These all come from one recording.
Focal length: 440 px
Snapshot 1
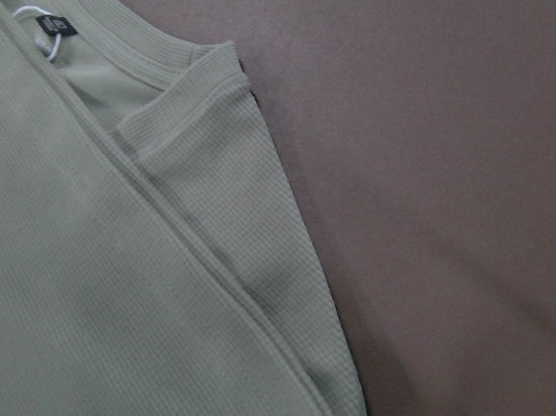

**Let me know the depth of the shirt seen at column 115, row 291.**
It's about 18.6 centimeters away.

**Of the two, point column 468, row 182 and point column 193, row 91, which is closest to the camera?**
Point column 468, row 182, it seems.

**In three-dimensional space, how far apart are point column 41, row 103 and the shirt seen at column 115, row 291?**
Approximately 10.4 centimeters.

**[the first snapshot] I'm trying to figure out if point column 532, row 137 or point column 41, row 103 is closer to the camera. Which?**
I'd say point column 532, row 137.

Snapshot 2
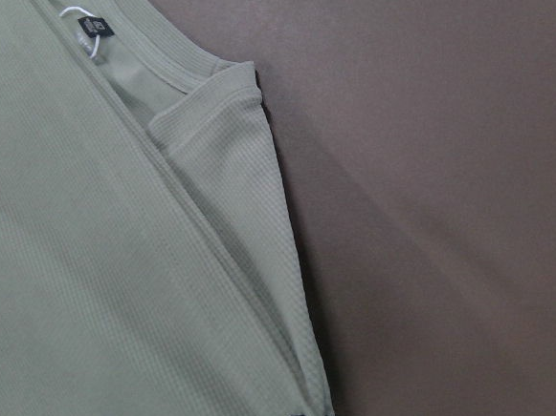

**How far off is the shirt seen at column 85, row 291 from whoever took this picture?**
Roughly 22.4 centimeters from the viewpoint.

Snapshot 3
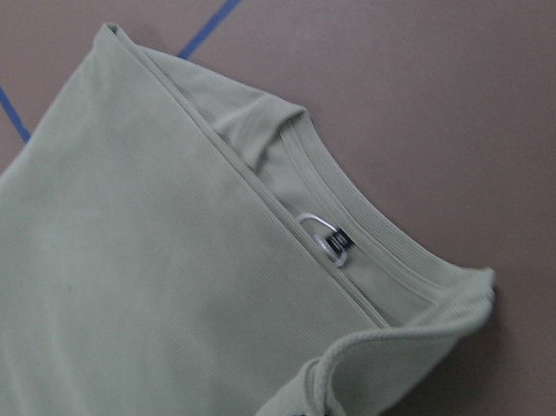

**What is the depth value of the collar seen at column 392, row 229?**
About 28.5 centimeters.

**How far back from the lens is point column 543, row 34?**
Looks like 27.0 centimeters.

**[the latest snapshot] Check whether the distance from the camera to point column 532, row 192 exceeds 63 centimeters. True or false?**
False

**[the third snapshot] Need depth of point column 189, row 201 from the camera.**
Somewhere near 33.8 centimeters.

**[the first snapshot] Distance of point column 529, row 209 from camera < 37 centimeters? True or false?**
True

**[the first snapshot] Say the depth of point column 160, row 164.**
I'd estimate 19.6 centimeters.

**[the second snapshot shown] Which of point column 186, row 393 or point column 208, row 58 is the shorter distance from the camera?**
point column 186, row 393

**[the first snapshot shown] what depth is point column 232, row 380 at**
I'd estimate 16.7 centimeters.

